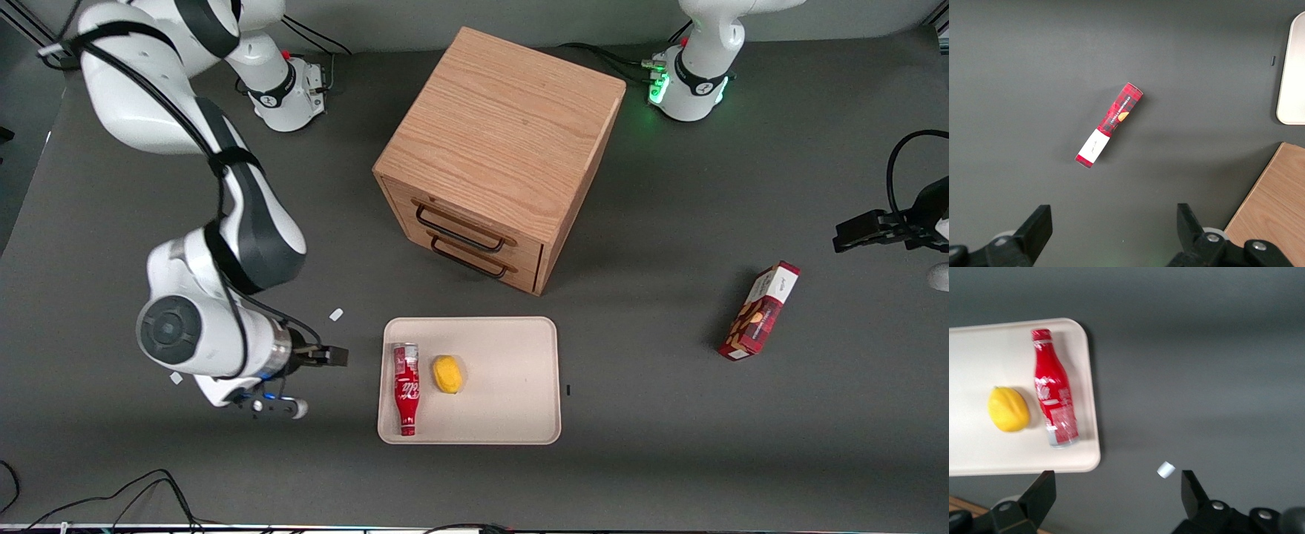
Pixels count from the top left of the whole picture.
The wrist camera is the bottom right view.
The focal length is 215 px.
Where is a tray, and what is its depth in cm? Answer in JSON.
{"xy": [981, 451], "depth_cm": 40.5}
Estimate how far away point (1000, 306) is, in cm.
34.9
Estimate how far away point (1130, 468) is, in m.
0.398
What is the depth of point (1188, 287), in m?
0.329
